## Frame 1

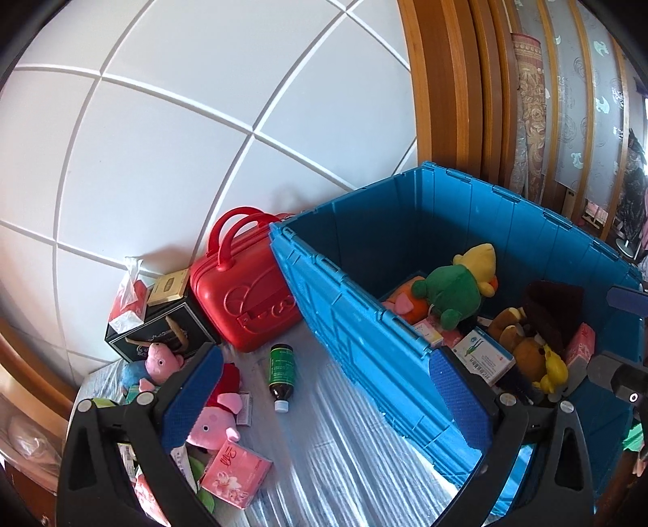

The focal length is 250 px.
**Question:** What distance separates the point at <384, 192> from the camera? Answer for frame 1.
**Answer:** Maybe 48.7 cm.

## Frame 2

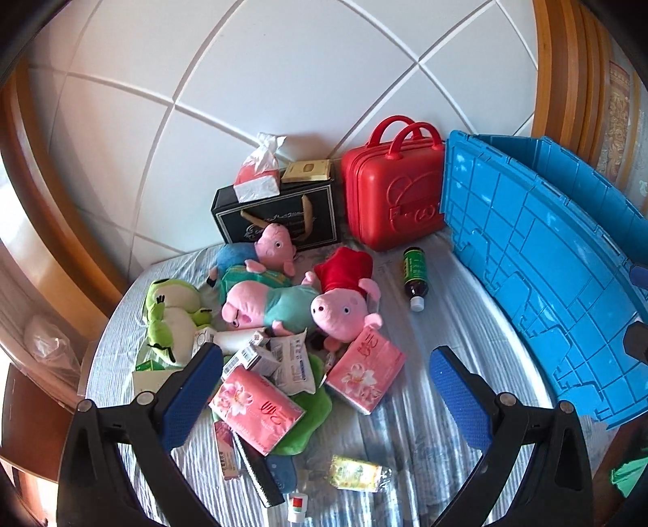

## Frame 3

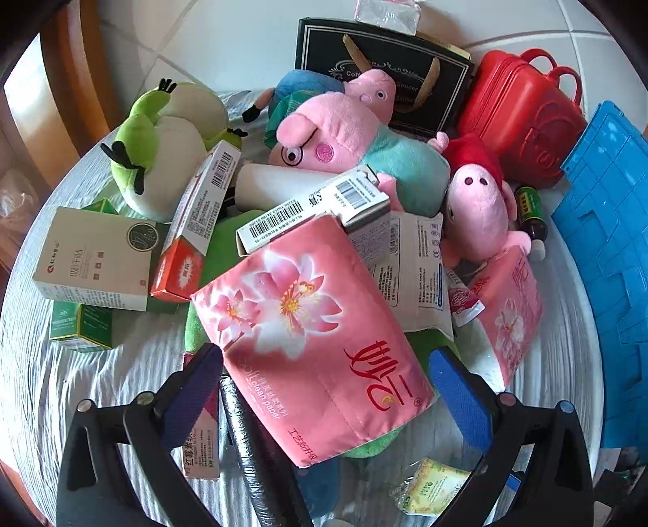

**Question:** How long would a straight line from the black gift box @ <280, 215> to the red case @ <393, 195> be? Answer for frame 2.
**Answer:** ~24.9 cm

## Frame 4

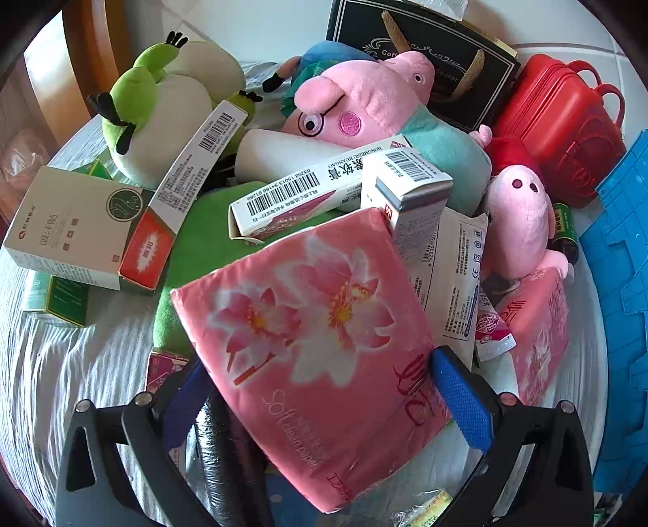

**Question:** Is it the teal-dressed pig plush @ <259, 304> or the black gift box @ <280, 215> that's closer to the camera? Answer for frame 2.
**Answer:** The teal-dressed pig plush.

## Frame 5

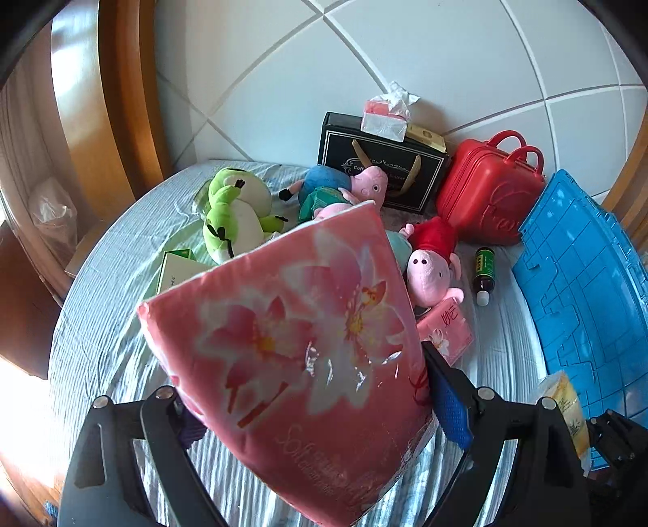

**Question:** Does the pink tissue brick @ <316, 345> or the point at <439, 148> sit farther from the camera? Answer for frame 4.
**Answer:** the point at <439, 148>

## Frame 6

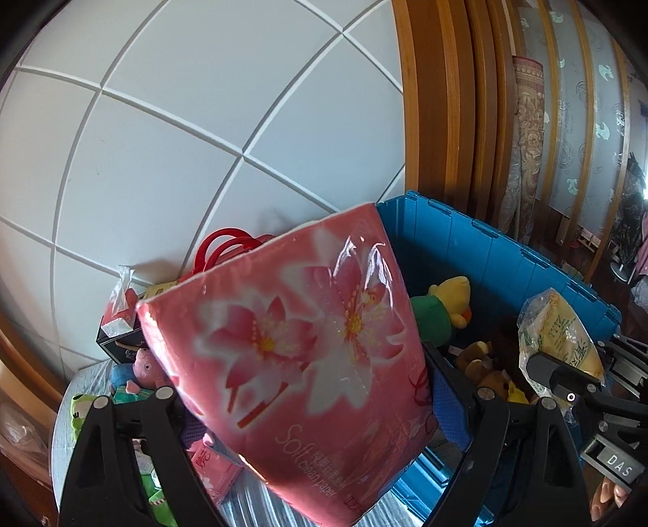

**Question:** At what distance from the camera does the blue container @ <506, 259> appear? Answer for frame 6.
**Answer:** It's roughly 38.1 cm from the lens.

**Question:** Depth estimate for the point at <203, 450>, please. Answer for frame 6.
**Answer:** Looks like 34.9 cm.

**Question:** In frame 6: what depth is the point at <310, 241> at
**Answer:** It's roughly 6.6 cm from the lens.

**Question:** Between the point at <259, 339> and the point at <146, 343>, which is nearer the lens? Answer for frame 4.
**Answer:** The point at <259, 339>, I think.

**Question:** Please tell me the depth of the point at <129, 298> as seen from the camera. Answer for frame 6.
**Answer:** 47.6 cm or so.

